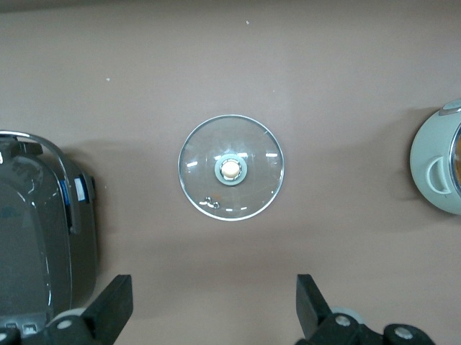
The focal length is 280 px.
<question>What move do the gripper fingers need, in their own frame, to reach the lid at (x=231, y=165) in metres?</question>
<answer>0.007 to the right, then 0.046 up, then 0.427 forward</answer>
